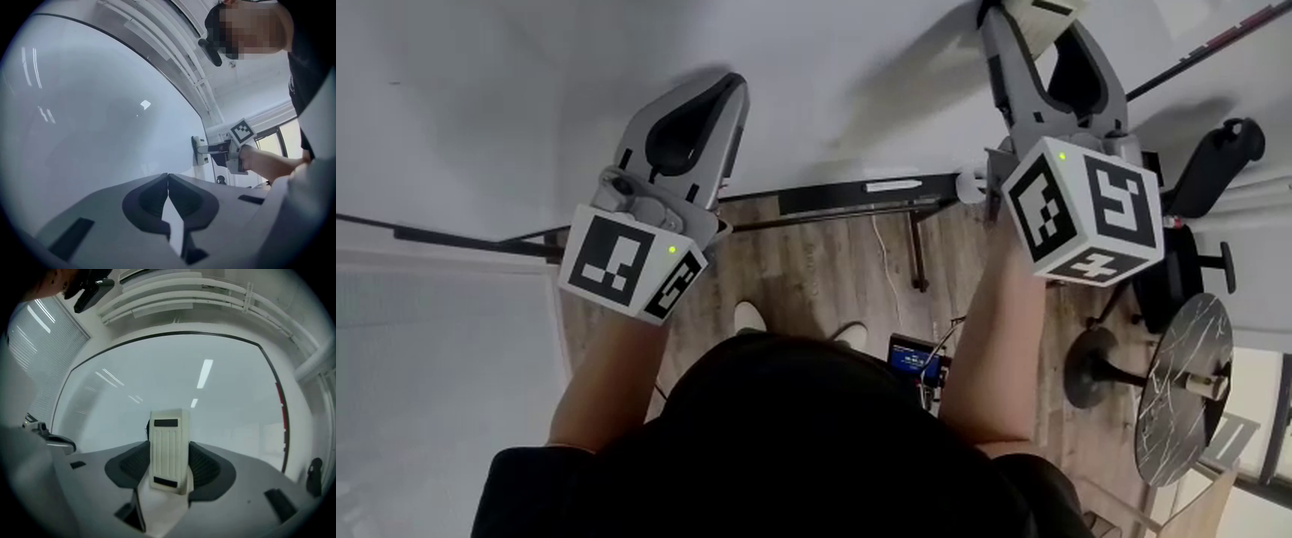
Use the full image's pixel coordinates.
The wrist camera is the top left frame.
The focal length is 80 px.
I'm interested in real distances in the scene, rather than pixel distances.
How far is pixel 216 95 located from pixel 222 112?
64.6cm

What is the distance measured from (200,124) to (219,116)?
1.578 m

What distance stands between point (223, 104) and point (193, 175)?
2.463 metres

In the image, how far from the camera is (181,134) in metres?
0.255

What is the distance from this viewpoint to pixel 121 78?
0.433 ft

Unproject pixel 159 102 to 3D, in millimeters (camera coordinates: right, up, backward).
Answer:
(-26, 89, -211)

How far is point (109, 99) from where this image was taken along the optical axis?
104 mm

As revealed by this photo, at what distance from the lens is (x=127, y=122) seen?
0.120m

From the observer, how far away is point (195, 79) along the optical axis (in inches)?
49.13

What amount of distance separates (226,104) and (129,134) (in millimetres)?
2594

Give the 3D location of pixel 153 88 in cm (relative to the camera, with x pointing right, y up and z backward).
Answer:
(-4.4, 13.1, -20.7)

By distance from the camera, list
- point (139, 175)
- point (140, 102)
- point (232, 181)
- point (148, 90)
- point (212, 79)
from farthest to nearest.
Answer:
point (212, 79)
point (232, 181)
point (148, 90)
point (140, 102)
point (139, 175)

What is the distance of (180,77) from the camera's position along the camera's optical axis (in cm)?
161.1

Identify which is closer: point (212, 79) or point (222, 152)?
point (222, 152)

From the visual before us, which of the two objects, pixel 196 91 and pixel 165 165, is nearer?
pixel 165 165

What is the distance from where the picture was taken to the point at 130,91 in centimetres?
14.1

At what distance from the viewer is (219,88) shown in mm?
1951

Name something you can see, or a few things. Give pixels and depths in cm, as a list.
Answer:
- eraser (196, 153): 29.1 cm
